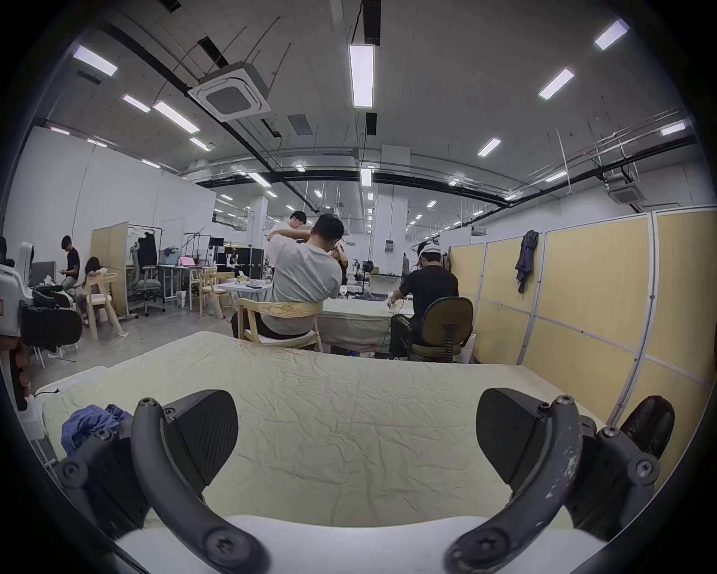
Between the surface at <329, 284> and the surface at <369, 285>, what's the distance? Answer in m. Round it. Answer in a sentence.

The surface at <329, 284> and the surface at <369, 285> sit about 5.3 m from each other.

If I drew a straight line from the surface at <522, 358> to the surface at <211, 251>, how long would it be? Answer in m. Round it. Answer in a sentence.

The estimated distance from the surface at <211, 251> to the surface at <522, 358> is 6.1 m.

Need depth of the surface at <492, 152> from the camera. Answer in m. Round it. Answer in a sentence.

The depth of the surface at <492, 152> is 5.2 m.

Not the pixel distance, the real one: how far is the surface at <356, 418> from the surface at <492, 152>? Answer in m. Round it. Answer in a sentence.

The distance from the surface at <356, 418> to the surface at <492, 152> is 8.1 m.

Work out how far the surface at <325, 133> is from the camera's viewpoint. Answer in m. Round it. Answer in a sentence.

The scene depth at the surface at <325, 133> is 5.7 m.

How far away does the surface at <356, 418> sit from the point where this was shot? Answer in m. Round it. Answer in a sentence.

The estimated depth of the surface at <356, 418> from the camera is 0.6 m.

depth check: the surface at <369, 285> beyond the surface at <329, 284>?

Yes

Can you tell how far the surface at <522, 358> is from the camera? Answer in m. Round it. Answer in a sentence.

Measured from the camera, the surface at <522, 358> is 1.3 m away.

